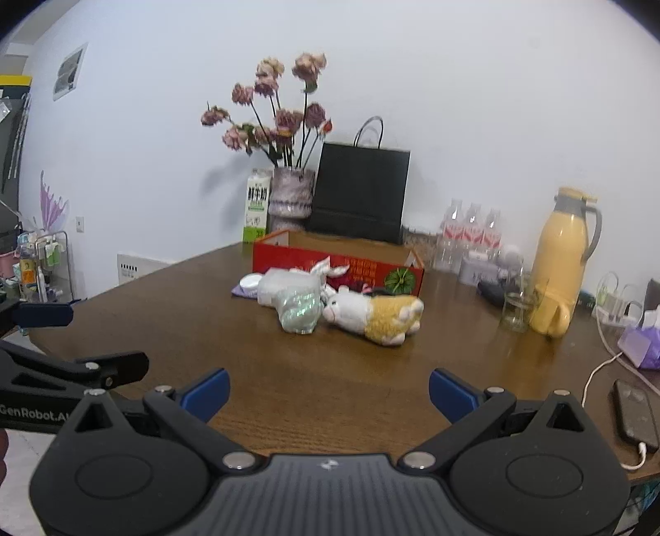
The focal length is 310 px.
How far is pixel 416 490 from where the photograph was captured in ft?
0.15

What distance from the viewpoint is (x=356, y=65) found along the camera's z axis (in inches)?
29.59

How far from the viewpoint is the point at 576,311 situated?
66.3 cm

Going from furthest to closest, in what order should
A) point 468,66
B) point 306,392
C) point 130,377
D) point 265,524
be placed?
point 468,66 → point 306,392 → point 130,377 → point 265,524

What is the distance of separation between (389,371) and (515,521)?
0.30 metres

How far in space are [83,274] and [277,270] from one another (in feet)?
5.00

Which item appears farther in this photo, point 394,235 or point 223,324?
point 394,235

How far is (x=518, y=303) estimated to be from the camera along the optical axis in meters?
0.49

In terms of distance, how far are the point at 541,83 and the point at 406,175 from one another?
61.0cm

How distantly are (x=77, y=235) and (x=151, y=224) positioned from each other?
0.66 metres

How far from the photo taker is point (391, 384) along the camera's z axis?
1.011 ft

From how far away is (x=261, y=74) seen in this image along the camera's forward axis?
2.041ft

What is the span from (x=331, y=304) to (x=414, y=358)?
0.13 metres

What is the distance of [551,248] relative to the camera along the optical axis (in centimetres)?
54.5

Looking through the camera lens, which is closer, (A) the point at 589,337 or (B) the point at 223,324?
(B) the point at 223,324

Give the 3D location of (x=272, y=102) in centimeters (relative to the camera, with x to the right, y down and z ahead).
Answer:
(-19.1, -62.5, 83.2)

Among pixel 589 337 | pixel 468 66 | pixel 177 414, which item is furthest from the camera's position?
pixel 468 66

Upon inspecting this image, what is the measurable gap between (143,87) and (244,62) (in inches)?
20.63

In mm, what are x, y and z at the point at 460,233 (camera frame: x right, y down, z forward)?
(366, -179, 802)

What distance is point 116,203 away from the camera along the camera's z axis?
110.4 centimetres

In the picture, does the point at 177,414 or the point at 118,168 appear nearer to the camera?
the point at 177,414

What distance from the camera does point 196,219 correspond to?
1.04 meters

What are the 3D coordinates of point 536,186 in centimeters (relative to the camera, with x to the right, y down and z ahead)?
(62.6, -33.5, 73.9)
